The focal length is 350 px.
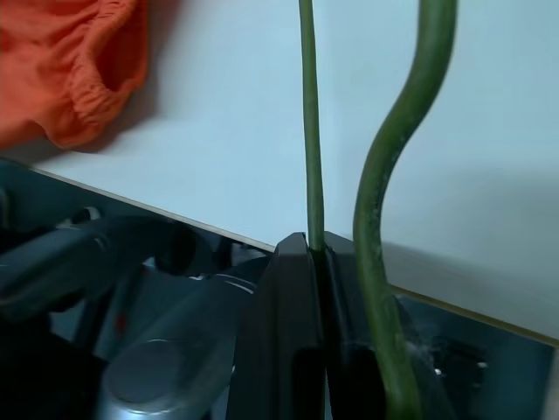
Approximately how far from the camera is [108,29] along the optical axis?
0.531 ft

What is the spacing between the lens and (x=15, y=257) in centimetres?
37.4

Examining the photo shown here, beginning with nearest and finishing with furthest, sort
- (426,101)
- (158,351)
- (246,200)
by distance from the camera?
1. (426,101)
2. (246,200)
3. (158,351)

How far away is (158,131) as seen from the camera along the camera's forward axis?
17.1cm

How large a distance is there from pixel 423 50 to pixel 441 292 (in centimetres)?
8.3

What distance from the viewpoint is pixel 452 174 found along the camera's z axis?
11.3cm

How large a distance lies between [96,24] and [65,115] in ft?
0.148

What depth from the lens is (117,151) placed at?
0.179m

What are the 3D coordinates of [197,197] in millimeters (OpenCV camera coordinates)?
(-35, -6, 155)

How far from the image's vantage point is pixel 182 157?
16.2cm

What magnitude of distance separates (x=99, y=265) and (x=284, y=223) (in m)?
0.388

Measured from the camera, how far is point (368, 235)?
57 millimetres

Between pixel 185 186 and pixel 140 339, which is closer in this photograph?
pixel 185 186

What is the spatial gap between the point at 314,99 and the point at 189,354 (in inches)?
9.75

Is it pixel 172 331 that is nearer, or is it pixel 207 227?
pixel 207 227

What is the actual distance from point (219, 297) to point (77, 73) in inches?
8.71

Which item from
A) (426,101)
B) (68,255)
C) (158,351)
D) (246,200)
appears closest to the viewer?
(426,101)

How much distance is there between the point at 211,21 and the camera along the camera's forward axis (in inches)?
6.60

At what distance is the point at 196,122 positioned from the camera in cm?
16.3

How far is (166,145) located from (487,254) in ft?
0.465

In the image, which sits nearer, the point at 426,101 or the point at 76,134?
the point at 426,101

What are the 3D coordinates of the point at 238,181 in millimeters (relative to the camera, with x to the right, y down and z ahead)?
(-15, -12, 146)

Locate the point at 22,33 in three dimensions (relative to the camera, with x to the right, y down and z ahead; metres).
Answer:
(-0.130, -0.090, 0.174)
